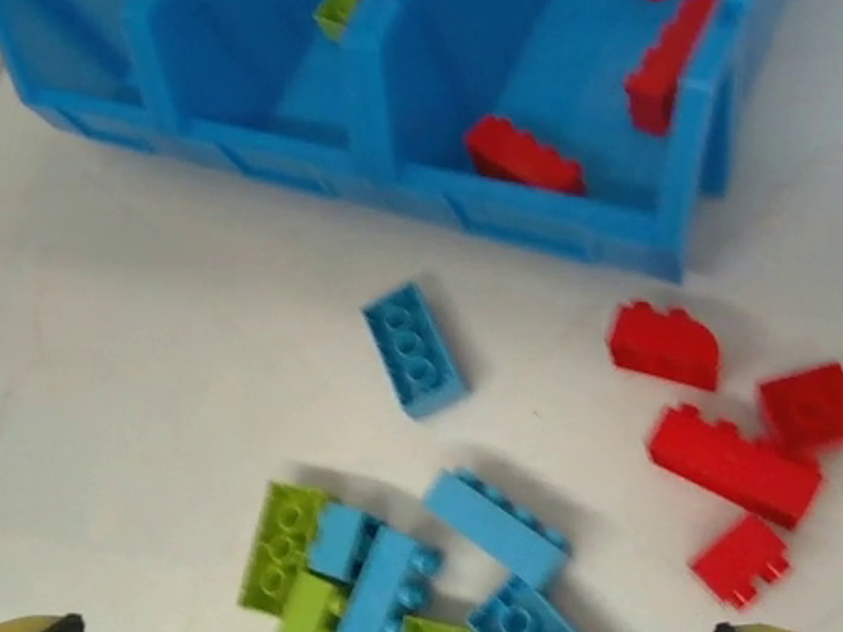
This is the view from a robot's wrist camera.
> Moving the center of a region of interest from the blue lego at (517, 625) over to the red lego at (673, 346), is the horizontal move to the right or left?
right
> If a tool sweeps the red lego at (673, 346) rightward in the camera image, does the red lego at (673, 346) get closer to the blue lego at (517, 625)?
no
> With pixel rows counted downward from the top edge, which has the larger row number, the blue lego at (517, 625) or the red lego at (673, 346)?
the blue lego
